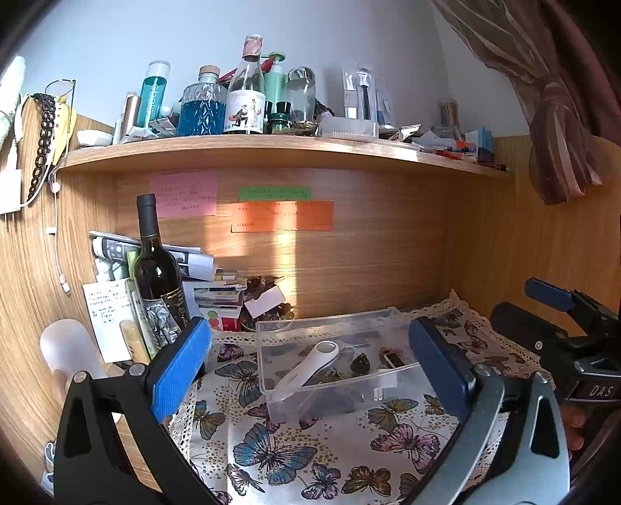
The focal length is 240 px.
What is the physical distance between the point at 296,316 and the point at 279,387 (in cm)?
23.4

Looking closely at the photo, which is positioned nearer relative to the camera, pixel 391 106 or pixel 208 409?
pixel 208 409

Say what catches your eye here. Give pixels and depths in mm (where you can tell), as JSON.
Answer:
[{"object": "small dark bottle", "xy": [392, 357], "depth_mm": 369}, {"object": "clear plastic bin", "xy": [330, 361]}, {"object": "white handheld magnifier", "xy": [310, 365], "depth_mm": 327}, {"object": "small pinecone", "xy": [361, 363], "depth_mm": 351}, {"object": "brown curtain", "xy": [551, 97]}]

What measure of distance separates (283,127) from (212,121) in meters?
0.088

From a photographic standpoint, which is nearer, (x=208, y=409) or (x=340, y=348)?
(x=208, y=409)

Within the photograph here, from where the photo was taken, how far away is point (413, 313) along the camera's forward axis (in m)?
0.508

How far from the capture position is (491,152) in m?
0.357

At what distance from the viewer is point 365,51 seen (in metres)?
0.418

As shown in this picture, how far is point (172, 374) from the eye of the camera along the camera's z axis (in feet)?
0.223

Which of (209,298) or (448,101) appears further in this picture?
(448,101)

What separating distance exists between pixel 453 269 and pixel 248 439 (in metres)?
0.562

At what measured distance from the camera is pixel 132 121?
0.210 meters

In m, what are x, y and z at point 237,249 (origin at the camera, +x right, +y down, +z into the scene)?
(-0.146, -0.004, 0.458)

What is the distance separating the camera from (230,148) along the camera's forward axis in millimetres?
227

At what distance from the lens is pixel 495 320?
0.103 metres

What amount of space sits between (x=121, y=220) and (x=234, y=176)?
0.265 m

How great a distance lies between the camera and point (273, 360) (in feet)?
1.231

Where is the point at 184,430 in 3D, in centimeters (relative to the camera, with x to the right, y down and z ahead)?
(-16.1, 22.7, 20.5)
